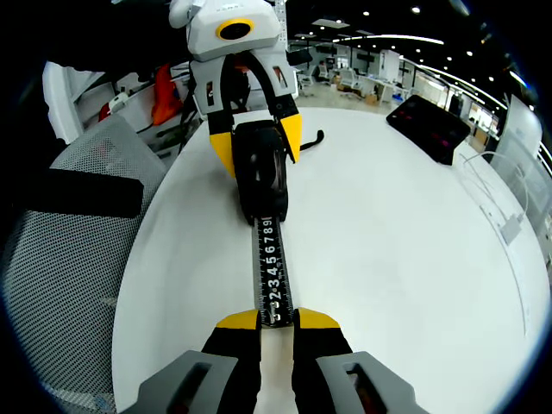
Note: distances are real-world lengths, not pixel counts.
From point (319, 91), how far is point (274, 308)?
4.137 meters

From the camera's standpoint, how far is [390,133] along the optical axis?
0.319 meters

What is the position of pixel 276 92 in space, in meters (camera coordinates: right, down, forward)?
(-0.001, -0.116, 0.139)

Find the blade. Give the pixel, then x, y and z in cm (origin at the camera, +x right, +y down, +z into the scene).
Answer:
(269, 260), at (-0.7, 3.3, 14.4)

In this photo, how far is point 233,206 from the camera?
197mm

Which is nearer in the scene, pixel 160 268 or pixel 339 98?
pixel 160 268

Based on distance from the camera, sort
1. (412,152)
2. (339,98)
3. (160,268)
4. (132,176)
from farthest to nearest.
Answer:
(339,98) > (412,152) > (132,176) > (160,268)

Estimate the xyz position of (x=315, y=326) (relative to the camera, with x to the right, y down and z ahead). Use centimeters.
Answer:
(1.9, 5.4, 7.9)

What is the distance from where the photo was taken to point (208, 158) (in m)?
0.279

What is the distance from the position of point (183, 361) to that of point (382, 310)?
5.48 inches

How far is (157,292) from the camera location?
0.134 m

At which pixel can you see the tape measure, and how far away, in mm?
(260, 177), 154 mm

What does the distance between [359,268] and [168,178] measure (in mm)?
292

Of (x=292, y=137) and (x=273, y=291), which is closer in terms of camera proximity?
(x=273, y=291)

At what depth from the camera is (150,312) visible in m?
0.120

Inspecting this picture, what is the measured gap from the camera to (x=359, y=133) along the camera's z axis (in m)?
0.307

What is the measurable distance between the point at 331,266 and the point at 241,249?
81 millimetres

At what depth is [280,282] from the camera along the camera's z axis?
0.130 meters

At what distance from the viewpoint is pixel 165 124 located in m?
0.881
